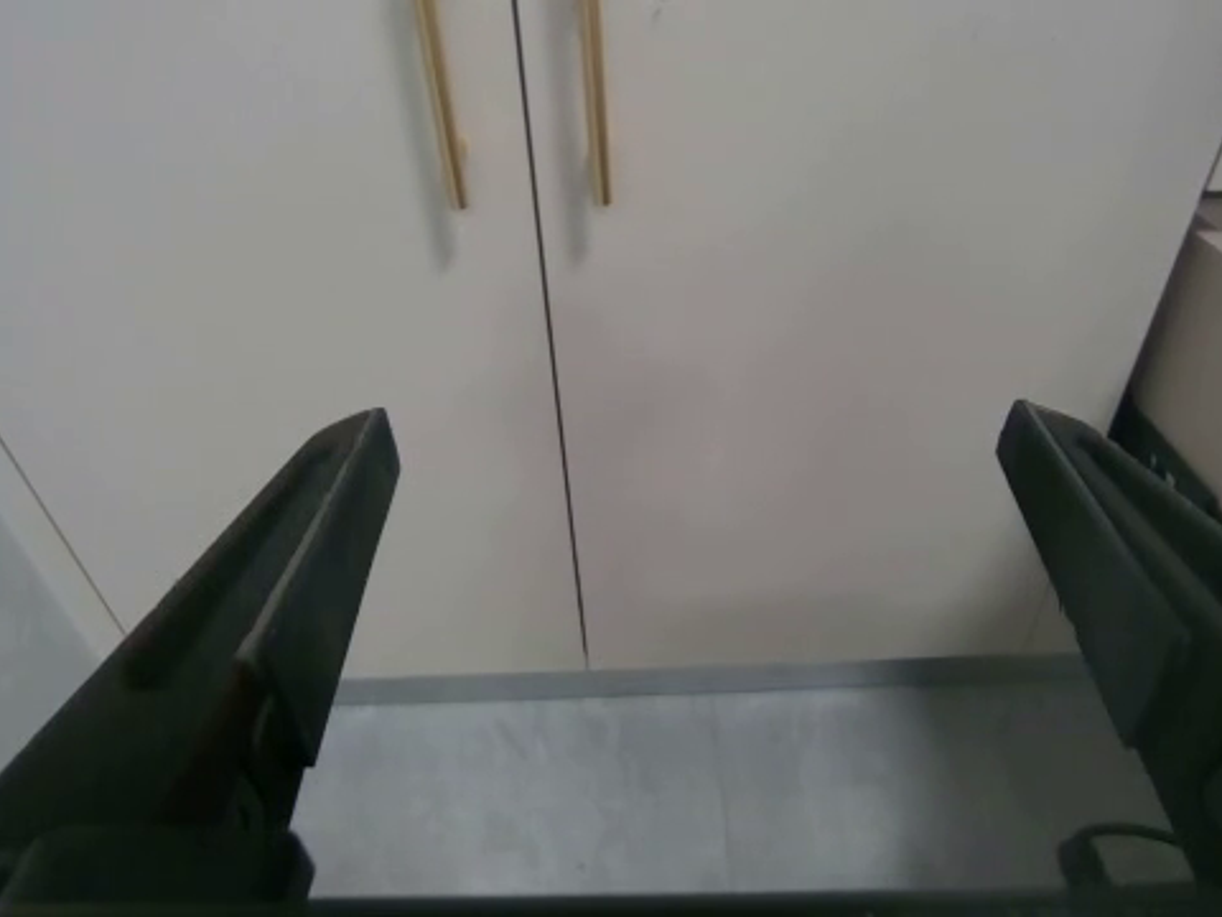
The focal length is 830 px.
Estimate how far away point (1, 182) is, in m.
0.449
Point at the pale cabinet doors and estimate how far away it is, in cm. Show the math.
Position in the image: (851, 332)
Edge pixels: (556, 333), (1144, 333)
Size in pixels = 1144 - 556 = 588 px
Real size ~ 39.7 cm
Distance from the camera = focal length * real size / size in pixels = 830 * 39.7 / 588 = 56.0 cm
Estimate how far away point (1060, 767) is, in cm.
77.3
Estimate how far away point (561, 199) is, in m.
0.473
